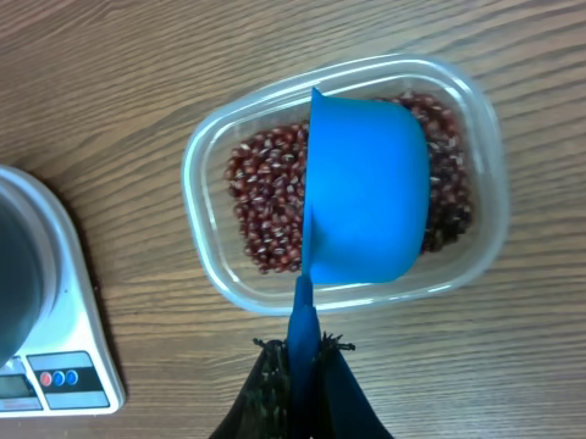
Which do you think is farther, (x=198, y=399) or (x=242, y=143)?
(x=198, y=399)

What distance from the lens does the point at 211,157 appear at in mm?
219

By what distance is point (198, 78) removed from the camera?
283 mm

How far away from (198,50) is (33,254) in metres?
0.189

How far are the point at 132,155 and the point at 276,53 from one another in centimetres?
13.5

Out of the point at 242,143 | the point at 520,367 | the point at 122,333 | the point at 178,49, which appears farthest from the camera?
the point at 122,333

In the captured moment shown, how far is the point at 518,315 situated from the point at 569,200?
7.7 cm

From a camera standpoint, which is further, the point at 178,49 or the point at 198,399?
the point at 198,399

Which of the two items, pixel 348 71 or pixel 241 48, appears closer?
pixel 348 71

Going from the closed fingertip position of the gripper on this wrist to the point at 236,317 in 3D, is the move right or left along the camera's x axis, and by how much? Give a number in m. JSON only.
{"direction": "left", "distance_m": 0.047}

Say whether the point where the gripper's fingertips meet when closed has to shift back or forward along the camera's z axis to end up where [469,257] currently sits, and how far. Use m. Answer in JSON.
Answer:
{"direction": "forward", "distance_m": 0.089}

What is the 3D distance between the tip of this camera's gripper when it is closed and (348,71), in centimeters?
13.6

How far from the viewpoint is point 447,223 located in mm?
207

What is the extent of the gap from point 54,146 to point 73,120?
0.099 feet

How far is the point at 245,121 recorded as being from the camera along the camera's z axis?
0.208m

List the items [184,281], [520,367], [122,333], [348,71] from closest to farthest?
[348,71], [520,367], [184,281], [122,333]

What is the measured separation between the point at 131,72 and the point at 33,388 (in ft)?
0.930

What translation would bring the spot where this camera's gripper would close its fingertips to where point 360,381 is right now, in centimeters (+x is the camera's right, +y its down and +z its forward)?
(4.4, 8.2, 18.7)

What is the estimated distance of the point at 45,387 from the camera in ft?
1.150

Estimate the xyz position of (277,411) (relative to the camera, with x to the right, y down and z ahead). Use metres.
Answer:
(-0.002, 0.030, 0.062)

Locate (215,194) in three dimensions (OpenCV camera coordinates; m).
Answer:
(-0.043, -0.014, 0.226)

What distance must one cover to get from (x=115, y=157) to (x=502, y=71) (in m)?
0.278

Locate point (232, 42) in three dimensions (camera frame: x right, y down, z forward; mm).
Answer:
(-41, -121, 272)

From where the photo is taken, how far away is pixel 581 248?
0.744ft

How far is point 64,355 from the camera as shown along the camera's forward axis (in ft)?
1.095

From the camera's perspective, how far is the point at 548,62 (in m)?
0.218

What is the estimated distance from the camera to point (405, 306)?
0.866 feet
